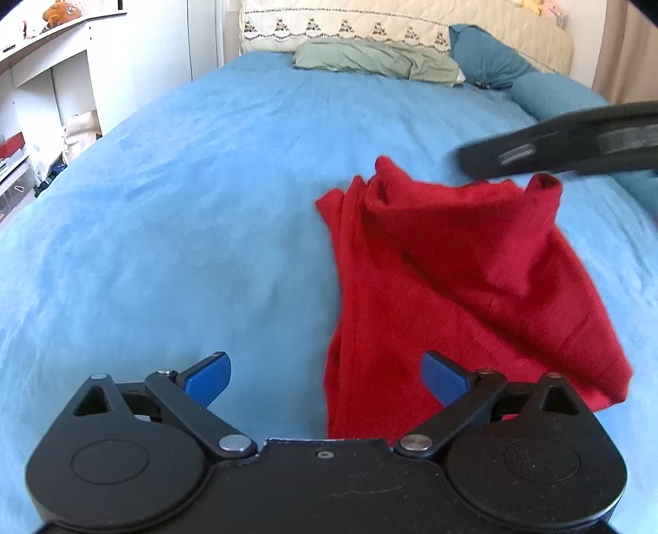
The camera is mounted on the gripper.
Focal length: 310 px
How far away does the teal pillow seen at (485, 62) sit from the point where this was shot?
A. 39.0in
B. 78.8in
A
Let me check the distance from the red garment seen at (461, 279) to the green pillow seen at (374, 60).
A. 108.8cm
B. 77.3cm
A
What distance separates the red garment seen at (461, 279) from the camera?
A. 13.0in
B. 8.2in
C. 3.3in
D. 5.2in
B
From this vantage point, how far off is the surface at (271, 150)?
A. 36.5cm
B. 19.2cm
A
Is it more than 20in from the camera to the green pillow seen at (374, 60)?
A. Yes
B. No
A
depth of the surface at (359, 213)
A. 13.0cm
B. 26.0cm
B
